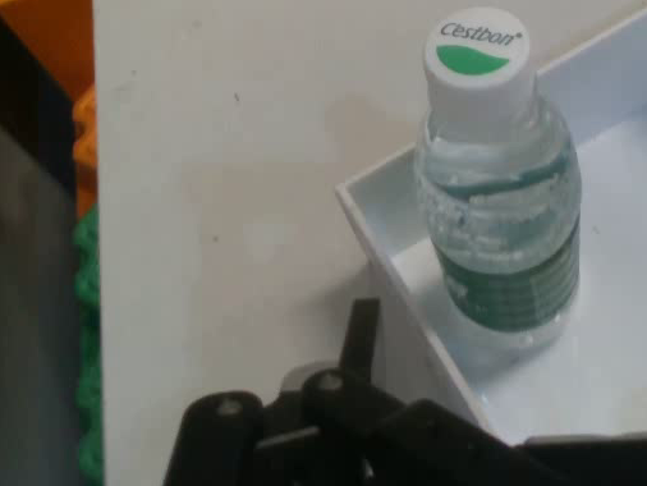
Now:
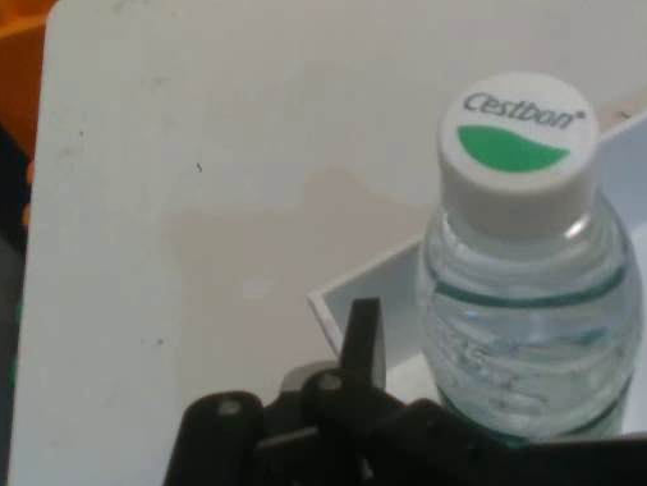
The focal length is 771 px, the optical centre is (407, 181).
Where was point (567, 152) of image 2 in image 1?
[508, 61]
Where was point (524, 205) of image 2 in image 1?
[481, 97]
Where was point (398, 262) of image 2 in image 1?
[403, 161]
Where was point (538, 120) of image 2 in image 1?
[490, 40]
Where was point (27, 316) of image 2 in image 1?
[104, 222]
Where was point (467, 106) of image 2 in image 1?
[442, 32]
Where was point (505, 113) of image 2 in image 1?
[468, 36]
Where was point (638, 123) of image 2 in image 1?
[594, 45]
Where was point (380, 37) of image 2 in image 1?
out of view
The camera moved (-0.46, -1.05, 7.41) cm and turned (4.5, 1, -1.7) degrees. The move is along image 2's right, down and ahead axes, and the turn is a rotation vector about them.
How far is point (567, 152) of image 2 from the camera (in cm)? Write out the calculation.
In image 1: (508, 61)
Lens distortion: small
Without the rotation = (508, 61) rotated by (-4.5, -1, 1.7) degrees = (496, 125)
Disparity in x = 496 - 567 = -71 px
Pixels from centre = 496 - 407 = 89 px
Depth = (focal length * move right - pixels from centre * move ahead) / disparity = (771 * (-0.46) - 89 * 7.41) / (-71) = (-354.66 - 659.49) / (-71) = -1014.15 / (-71) = 14.3 cm
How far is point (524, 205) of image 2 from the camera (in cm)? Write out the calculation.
In image 1: (481, 97)
Lens distortion: small
Without the rotation = (481, 97) rotated by (-4.5, -1, 1.7) degrees = (469, 160)
Disparity in x = 469 - 524 = -55 px
Pixels from centre = 469 - 407 = 62 px
Depth = (focal length * move right - pixels from centre * move ahead) / disparity = (771 * (-0.46) - 62 * 7.41) / (-55) = (-354.66 - 459.42) / (-55) = -814.08 / (-55) = 14.8 cm
